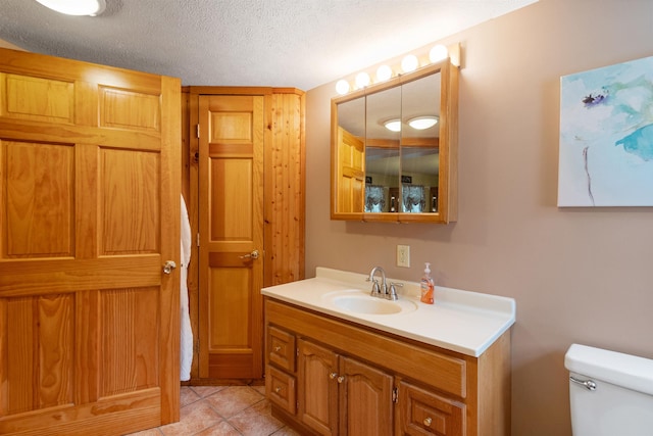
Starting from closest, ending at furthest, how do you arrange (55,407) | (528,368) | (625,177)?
(625,177) < (528,368) < (55,407)

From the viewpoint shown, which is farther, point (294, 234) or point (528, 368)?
point (294, 234)

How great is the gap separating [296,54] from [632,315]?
1962 mm

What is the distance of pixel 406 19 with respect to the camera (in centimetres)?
152

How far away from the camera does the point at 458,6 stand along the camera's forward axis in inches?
55.9

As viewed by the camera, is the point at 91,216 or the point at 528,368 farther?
the point at 91,216

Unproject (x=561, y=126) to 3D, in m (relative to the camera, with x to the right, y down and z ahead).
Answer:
(0.96, -0.37, 1.30)

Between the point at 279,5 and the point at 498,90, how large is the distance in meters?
1.07

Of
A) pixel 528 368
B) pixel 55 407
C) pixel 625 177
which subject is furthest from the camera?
pixel 55 407

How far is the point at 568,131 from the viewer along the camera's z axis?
4.23ft

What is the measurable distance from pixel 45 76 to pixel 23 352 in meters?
1.41

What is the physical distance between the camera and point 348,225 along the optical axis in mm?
2125

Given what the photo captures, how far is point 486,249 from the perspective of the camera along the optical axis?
60.4 inches

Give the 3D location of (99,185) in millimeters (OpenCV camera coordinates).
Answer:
(-1233, -177, 1735)

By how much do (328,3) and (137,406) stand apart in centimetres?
235

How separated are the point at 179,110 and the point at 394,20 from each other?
4.25 feet

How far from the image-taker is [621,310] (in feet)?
3.95

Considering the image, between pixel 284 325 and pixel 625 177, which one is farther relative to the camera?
pixel 284 325

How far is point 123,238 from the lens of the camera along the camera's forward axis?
1801mm

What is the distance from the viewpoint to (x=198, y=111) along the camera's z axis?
2.29 m

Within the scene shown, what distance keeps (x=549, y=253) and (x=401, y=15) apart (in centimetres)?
125

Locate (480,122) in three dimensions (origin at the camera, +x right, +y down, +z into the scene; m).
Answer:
(0.74, -0.46, 1.54)

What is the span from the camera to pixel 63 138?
1.66 metres
